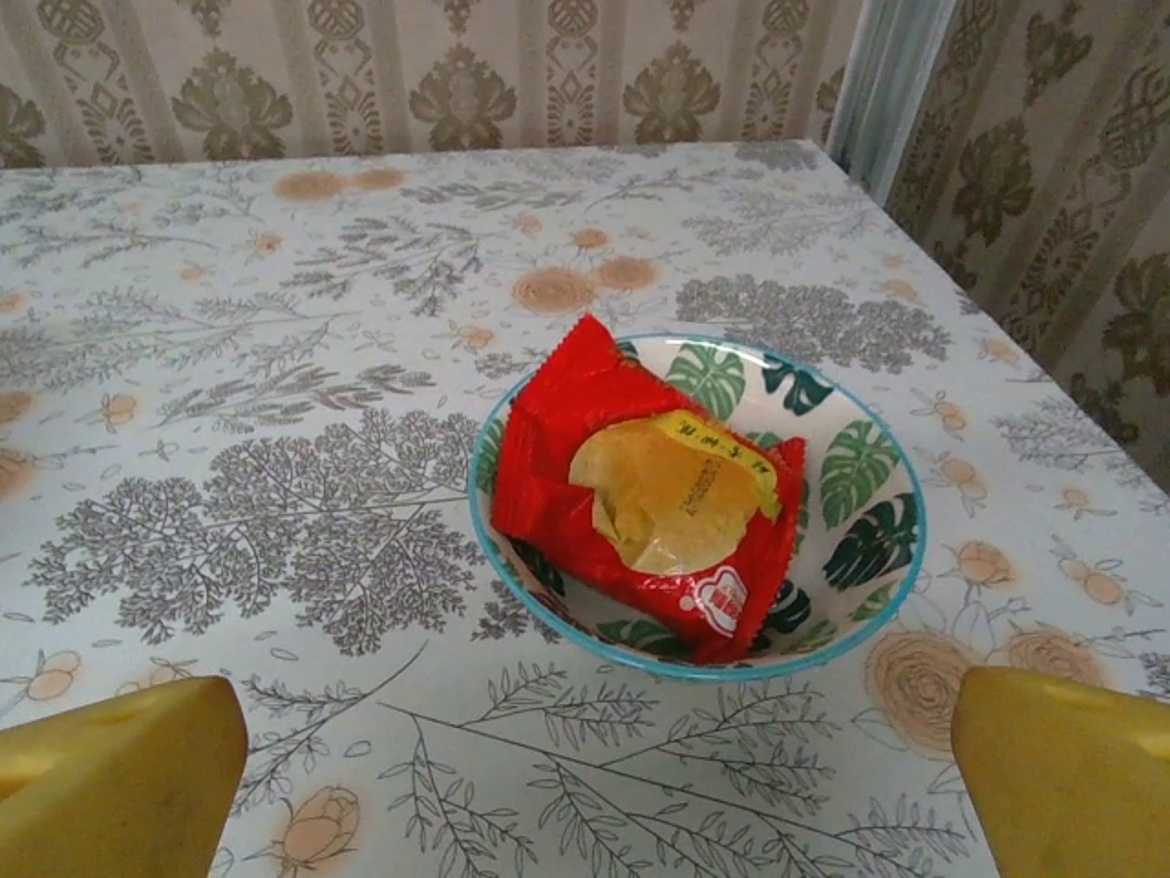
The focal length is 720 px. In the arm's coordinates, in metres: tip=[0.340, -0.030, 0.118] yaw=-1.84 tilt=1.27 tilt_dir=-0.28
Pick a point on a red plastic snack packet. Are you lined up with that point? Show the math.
Red plastic snack packet: pixel (622, 485)
Spot straight below the gripper: below the image
Gap right in the image ≈ 0.011 m
Gap up in the image ≈ 0.096 m
Image right, in the arm's axes = (cos(yaw), sin(yaw)) = (cos(-1.84), sin(-1.84)) = (-0.266, -0.964)
Image up, in the arm's axes = (-sin(yaw), cos(yaw)) = (0.964, -0.266)
Move = gap right · image right + gap up · image up = 0.011 · (-0.266, -0.964) + 0.096 · (0.964, -0.266) = (0.090, -0.036) m
New position = tip + move = (0.340, -0.030) + (0.090, -0.036) = (0.430, -0.066) m
Distance to move = √(0.090² + (-0.036)²) = 0.097 m
Lined up (within 0.02 m)? 0.097 ≥ 0.02, so no
